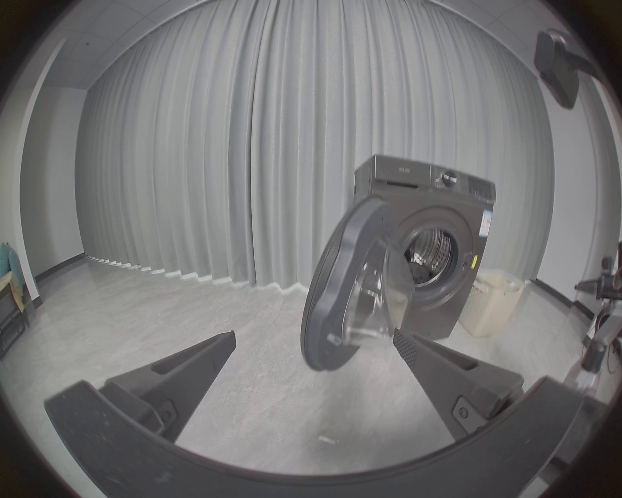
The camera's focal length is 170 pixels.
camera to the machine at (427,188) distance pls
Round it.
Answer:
51 centimeters.
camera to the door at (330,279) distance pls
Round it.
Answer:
26 centimeters.
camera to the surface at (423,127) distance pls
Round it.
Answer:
84 centimeters.
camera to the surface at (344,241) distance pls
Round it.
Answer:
27 centimeters.
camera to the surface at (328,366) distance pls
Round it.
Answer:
30 centimeters.
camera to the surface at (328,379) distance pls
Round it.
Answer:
59 centimeters.
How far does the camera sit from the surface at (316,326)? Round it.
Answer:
25 centimeters.
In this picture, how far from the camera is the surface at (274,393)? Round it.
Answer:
52 centimeters.
